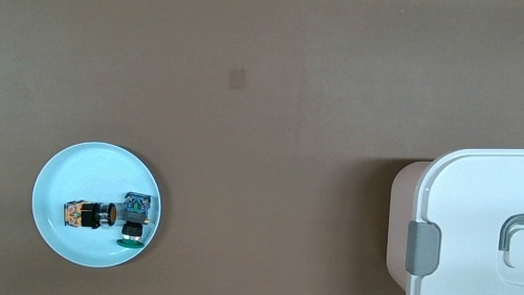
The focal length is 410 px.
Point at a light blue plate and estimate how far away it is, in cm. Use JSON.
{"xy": [66, 171], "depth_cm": 59.7}
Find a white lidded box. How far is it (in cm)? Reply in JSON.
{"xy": [485, 197], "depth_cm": 47.6}
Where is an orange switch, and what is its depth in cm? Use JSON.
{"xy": [84, 215], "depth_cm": 57.6}
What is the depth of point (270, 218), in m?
0.625
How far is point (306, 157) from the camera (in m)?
0.616
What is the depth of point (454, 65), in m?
0.610
